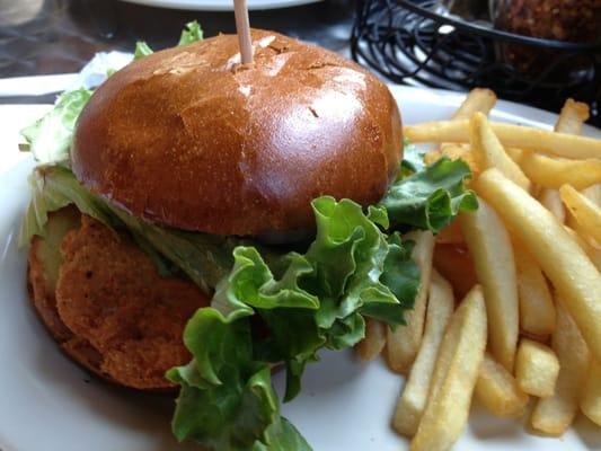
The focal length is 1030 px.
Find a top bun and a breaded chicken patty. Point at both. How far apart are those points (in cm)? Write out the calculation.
Top bun: at (238, 135), depth ≈ 32.0 cm
Breaded chicken patty: at (115, 308), depth ≈ 33.0 cm
Difference in the image plane ≈ 6.7 cm
Depth difference = 33.0 - 32.0 = 1.0 cm
Total distance = √(difference in the image plane² + depth difference²) = √(6.7² + 1.0²) = 6.8 cm
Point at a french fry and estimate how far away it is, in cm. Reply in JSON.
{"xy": [495, 277], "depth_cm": 35.8}
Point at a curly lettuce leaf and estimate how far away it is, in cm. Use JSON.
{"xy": [290, 318], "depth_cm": 30.9}
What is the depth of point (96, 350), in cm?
33.4
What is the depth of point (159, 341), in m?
0.324
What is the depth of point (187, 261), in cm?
33.2
